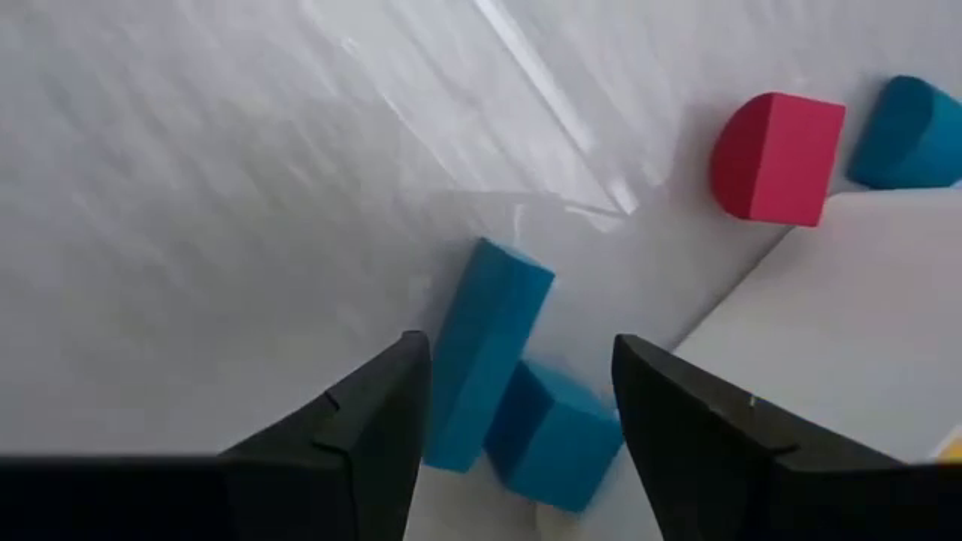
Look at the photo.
For the cube @ (559, 436) to get to the rounded blue block @ (910, 128), it must be dragged across the image to the right.
In the frame, the rounded blue block @ (910, 128) relative to the bar @ (484, 353) is on the right.
To place the cube @ (559, 436) at the red half-round block @ (774, 158), the robot would have to move it horizontally to the right in the image.
Vertical direction of the rounded blue block @ (910, 128) from the cube @ (559, 436) in the frame: up
Sliding the bar @ (484, 353) over to the rounded blue block @ (910, 128) would move it in the image in this vertical direction: up.
